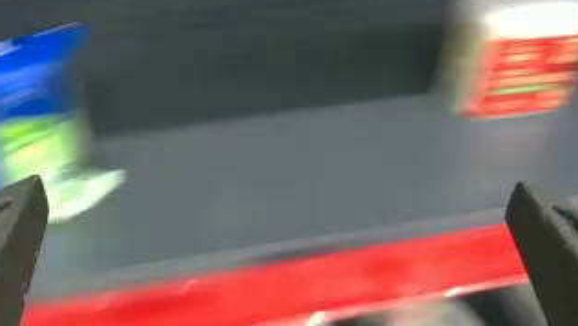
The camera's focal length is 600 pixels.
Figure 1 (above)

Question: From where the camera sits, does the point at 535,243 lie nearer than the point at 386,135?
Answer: Yes.

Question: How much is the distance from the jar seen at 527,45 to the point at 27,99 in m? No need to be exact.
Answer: ~0.32 m

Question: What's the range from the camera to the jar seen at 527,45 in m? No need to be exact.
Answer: Around 0.42 m.

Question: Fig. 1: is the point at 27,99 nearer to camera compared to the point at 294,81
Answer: Yes.

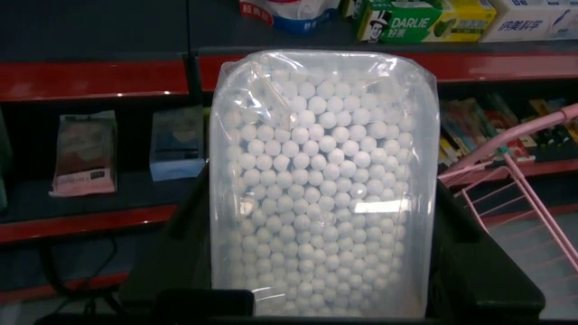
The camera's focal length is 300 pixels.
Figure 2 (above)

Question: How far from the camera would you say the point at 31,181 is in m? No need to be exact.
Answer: That's 0.65 m.

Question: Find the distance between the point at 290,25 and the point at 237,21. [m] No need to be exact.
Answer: Around 0.07 m, point to point.

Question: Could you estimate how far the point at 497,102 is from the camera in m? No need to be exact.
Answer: Close to 0.97 m.

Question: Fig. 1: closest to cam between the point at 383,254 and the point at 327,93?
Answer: The point at 383,254 is the nearer one.

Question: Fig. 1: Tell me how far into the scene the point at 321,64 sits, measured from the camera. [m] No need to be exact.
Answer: That's 0.53 m.

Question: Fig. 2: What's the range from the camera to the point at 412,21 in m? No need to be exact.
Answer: Close to 0.38 m.

